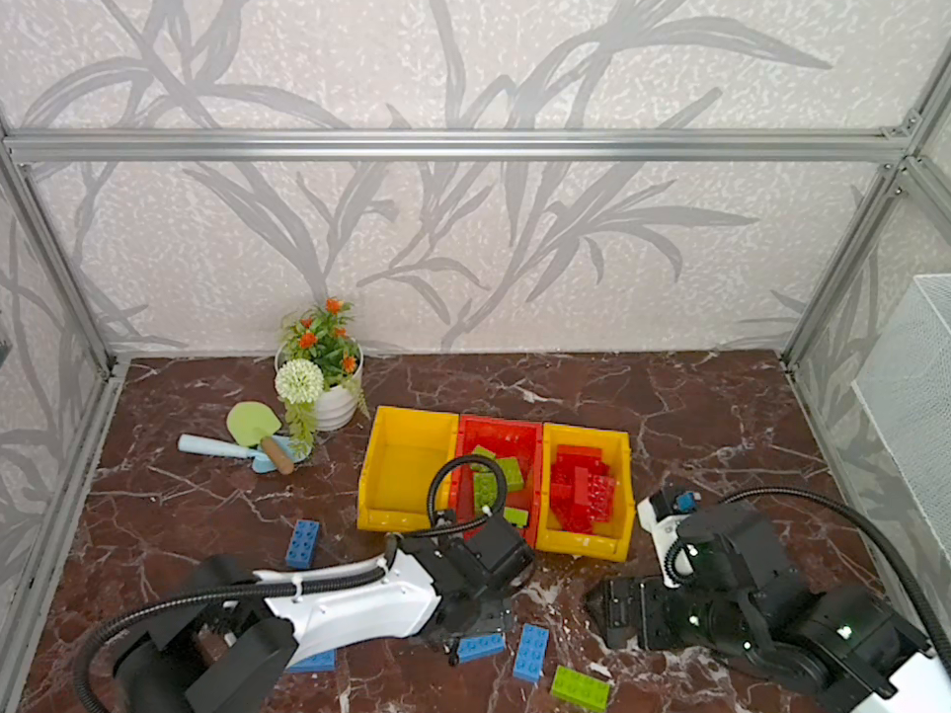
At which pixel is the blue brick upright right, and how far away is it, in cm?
(527, 666), 88.1 cm
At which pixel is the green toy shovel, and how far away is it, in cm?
(251, 425), 113.5 cm
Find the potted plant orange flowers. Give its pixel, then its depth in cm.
(319, 372), 101.0 cm
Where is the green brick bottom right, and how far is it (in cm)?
(572, 684), 86.6 cm
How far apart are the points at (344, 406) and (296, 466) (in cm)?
11.3
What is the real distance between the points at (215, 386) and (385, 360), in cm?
28.4
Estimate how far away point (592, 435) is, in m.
1.03
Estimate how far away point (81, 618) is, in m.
0.94
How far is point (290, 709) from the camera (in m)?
0.86
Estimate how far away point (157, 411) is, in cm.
116.5
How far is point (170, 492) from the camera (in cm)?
105.8
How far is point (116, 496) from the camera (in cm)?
105.7
